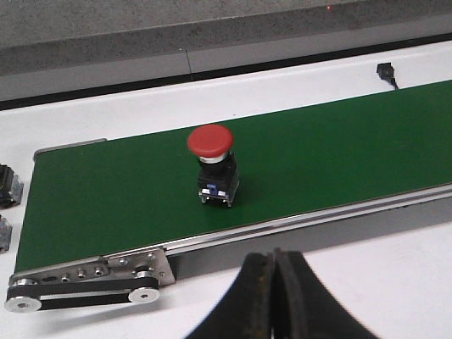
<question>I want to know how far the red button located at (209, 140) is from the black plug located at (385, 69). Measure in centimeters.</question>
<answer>38.0</answer>
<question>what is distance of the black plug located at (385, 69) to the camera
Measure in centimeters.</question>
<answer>62.2</answer>
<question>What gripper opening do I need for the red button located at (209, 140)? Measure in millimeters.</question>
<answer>38</answer>
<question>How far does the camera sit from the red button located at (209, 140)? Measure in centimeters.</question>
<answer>34.3</answer>
